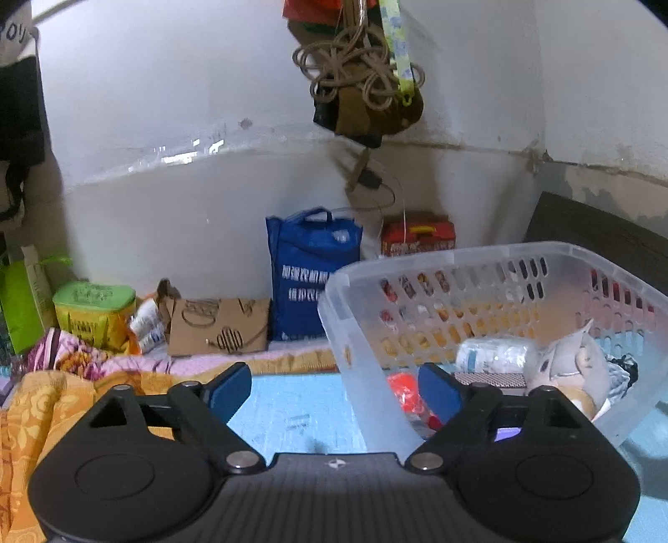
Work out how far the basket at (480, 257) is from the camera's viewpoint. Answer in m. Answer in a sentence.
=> The basket at (480, 257) sits about 0.243 m away.
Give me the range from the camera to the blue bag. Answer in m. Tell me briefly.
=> Looks like 0.798 m.
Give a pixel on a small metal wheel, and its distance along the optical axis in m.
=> This image doesn't seem to have a small metal wheel in it.
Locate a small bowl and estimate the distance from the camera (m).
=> I can't answer that: there isn't a small bowl in the photo.
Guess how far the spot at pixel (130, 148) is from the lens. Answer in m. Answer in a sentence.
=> It's about 0.642 m away.
